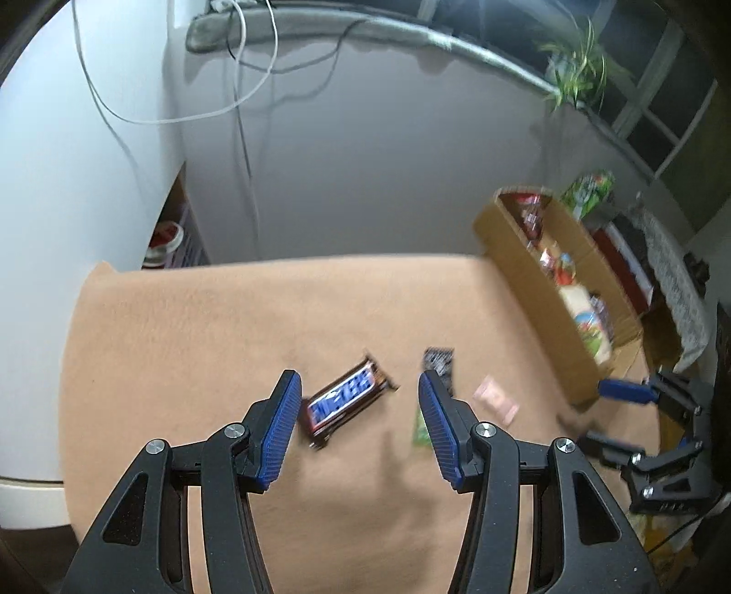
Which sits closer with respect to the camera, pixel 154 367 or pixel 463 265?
pixel 154 367

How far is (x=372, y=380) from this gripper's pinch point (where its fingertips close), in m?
0.068

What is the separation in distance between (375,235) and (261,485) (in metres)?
0.805

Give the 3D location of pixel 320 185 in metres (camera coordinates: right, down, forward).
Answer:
(-0.095, -0.284, 0.631)

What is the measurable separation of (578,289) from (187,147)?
0.739 metres

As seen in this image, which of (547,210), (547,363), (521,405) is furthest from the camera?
(547,210)

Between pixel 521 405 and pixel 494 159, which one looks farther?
pixel 494 159

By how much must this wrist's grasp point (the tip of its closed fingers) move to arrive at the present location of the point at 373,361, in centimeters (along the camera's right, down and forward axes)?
(1.0, 0.7, 7.3)

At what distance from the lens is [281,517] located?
15.1cm

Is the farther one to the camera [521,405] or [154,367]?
[521,405]

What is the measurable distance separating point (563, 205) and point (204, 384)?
48.8 centimetres

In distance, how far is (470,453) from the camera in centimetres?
7.0

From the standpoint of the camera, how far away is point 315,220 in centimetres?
73.3

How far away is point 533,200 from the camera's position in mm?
305

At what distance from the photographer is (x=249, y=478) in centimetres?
6.3

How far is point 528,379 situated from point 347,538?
0.729ft

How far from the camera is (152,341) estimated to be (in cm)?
18.7

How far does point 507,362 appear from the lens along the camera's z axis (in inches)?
9.73

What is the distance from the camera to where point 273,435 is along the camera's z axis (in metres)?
0.080

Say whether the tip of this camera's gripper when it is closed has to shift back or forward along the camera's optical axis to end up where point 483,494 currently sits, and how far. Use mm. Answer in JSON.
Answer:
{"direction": "back", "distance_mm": 78}

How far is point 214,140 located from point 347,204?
1.223 feet

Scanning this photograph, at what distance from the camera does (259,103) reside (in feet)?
1.359

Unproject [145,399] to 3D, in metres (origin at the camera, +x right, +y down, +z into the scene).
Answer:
(-0.170, 0.076, 0.165)

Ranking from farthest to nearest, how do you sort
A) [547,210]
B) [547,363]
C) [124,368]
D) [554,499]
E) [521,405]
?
[547,210]
[547,363]
[521,405]
[124,368]
[554,499]

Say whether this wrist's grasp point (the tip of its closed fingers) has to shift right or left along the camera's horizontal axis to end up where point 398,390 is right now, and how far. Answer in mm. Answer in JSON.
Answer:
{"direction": "right", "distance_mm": 30}

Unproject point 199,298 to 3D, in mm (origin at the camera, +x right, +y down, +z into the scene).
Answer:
(-139, -5, 214)

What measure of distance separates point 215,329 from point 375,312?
13.6cm
